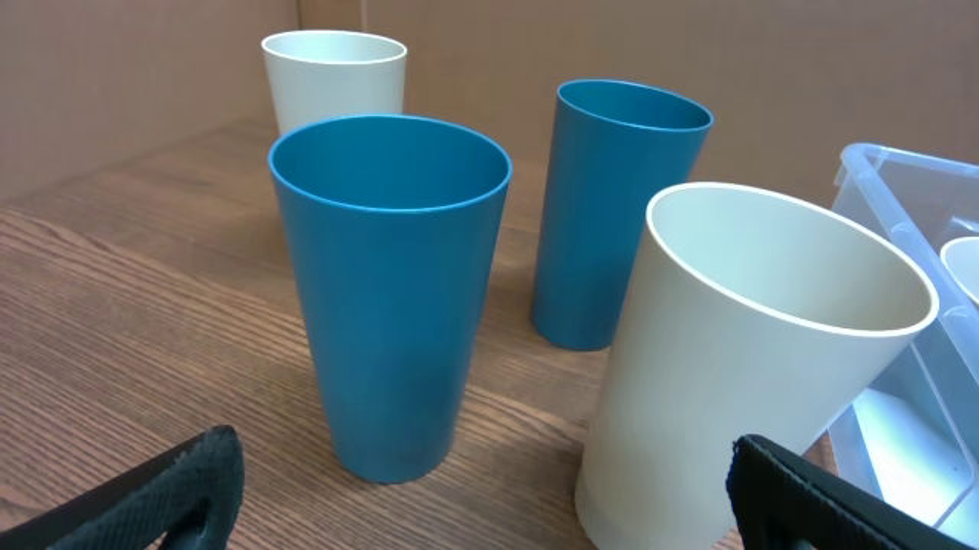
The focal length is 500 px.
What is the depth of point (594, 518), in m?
0.234
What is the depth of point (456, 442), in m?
0.283
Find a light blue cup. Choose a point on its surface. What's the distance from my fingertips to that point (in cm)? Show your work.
Where the fingertips would meet: at (487, 452), depth ≈ 9.5 cm
Light blue cup: at (392, 181), depth ≈ 23.6 cm
Ahead = object depth - fingertip depth = 23.6 - 9.5 = 14.1 cm
Right of the fingertips ≈ -4.6 cm
Down from the fingertips ≈ -7.9 cm
Distance = √(ahead² + right² + down²) = √(14.1² + (-4.6)² + (-7.9)²) = 16.8 cm
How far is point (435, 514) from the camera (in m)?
0.247
